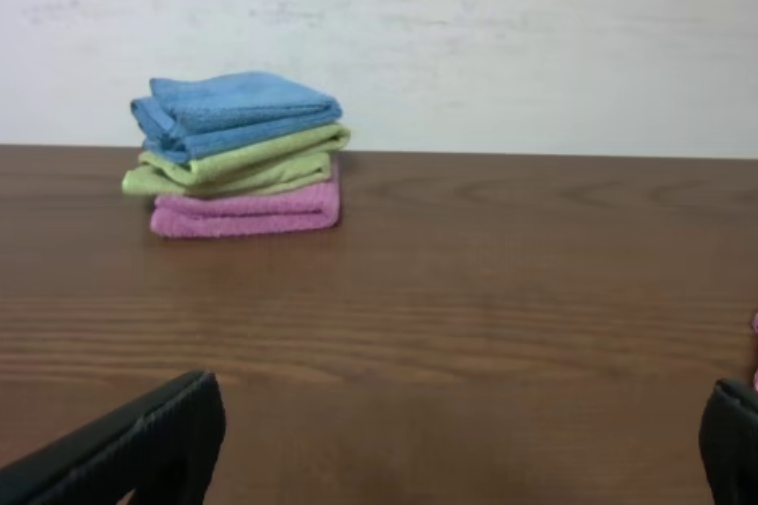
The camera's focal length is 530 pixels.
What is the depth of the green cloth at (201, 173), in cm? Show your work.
Actual size ≈ 17.8 cm
Endpoints: (122, 185), (327, 155)
Apparent size = √((327 - 122)² + (185 - 155)²) = 207 px
Depth = focal length × actual size / apparent size = 530 × 17.8 / 207 = 45.6 cm
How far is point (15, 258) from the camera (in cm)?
41.4
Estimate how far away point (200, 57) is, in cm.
60.6
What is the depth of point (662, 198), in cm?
55.3
